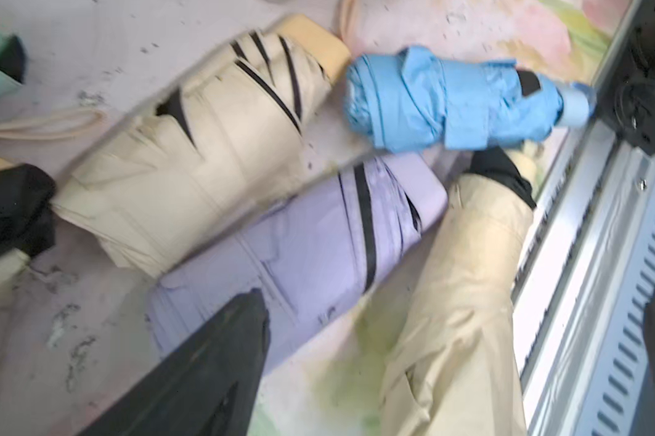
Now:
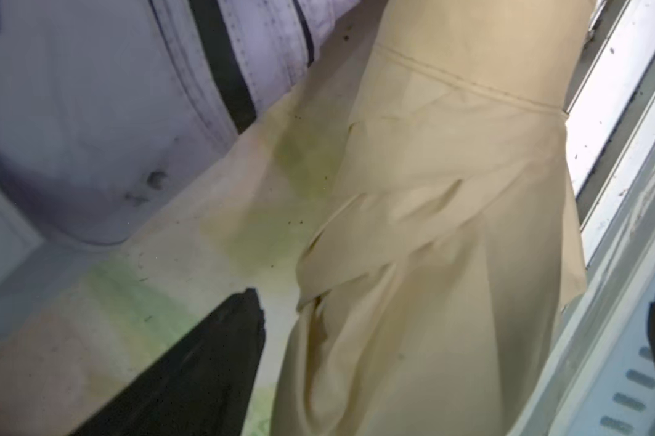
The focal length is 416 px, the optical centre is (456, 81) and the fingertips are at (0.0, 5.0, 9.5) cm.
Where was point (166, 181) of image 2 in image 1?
[333, 314]
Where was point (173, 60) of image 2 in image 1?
[354, 252]
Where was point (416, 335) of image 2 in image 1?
[459, 373]
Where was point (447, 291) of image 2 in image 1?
[469, 358]
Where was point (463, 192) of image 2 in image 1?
[474, 316]
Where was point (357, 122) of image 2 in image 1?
[423, 289]
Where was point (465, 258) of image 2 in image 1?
[476, 344]
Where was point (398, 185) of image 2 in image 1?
[448, 311]
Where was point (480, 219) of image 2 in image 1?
[481, 329]
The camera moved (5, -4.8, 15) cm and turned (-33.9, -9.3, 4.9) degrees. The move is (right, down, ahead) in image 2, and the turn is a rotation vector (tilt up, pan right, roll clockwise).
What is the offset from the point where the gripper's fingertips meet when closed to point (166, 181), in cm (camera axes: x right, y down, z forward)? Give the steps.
Same point in image 1: (333, 314)
Lens distortion: small
Without the rotation = (333, 314) rotated by (33.9, 9.3, -4.9) degrees = (423, 50)
Shift in x = 423 - 166 = 257 px
Pixels from centre = 423 - 456 = -33 px
Depth = (focal length · move right - pixels from centre · move ahead) / shift = (416 · 5 - (-33) · 15) / 257 = (2080 - (-495)) / 257 = 2575 / 257 = 10.0 cm
Right of the camera = (x - centre x) · depth / focal length = (166 - 456) · 10.0 / 416 = -7.0 cm
Down from the camera = (y - centre y) · depth / focal length = (181 - 81) · 10.0 / 416 = 2.4 cm
Offset = (right, down, depth) - fingertips = (-7.0, 2.4, 10.0) - (0.0, 5.0, 9.5) = (-7.0, -2.6, 0.5) cm
Is that point where the fingertips would close? no
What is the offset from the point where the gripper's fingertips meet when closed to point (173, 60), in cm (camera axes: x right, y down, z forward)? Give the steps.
Same point in image 1: (354, 252)
Lens distortion: small
Without the rotation = (354, 252) rotated by (33.9, 9.3, -4.9) degrees = (432, -1)
Shift in x = 432 - 173 = 259 px
Pixels from centre = 432 - 456 = -24 px
Depth = (focal length · move right - pixels from centre · move ahead) / shift = (416 · 5 - (-24) · 15) / 259 = (2080 - (-360)) / 259 = 2440 / 259 = 9.4 cm
Right of the camera = (x - centre x) · depth / focal length = (173 - 456) · 9.4 / 416 = -6.4 cm
Down from the camera = (y - centre y) · depth / focal length = (60 - 81) · 9.4 / 416 = -0.5 cm
Offset = (right, down, depth) - fingertips = (-6.4, -0.5, 9.4) - (0.0, 5.0, 9.5) = (-6.4, -5.5, -0.1) cm
Is that point where the fingertips would close? no
